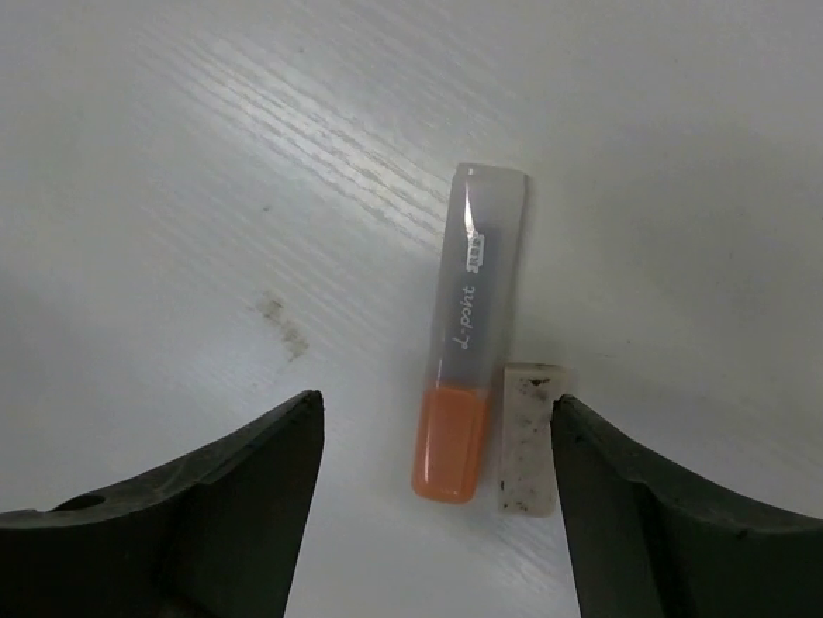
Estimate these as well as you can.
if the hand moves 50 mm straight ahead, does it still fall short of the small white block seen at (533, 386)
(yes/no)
No
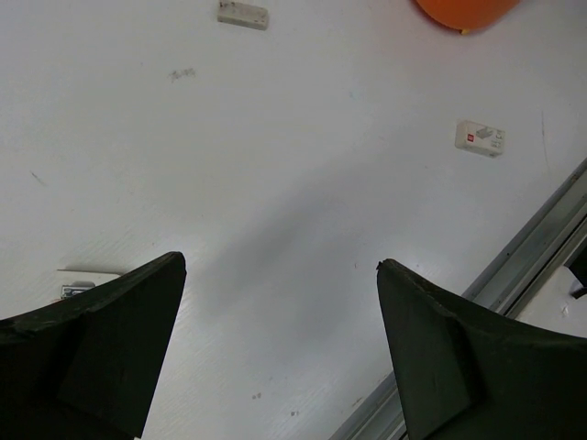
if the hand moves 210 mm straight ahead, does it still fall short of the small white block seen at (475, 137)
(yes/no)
Yes
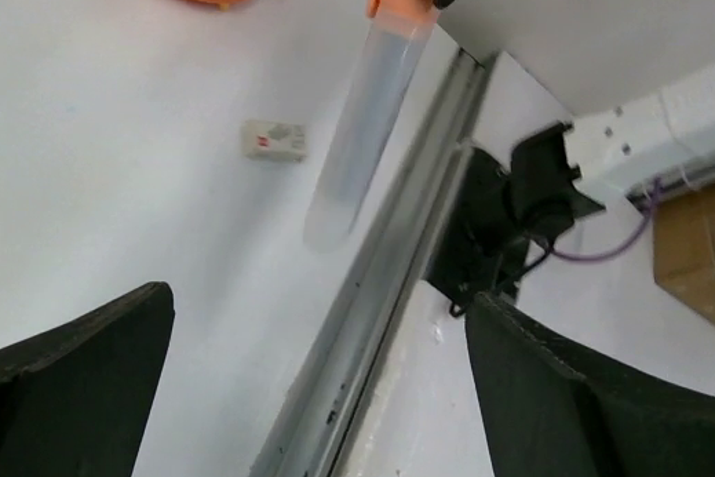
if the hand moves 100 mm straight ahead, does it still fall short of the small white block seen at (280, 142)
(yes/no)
Yes
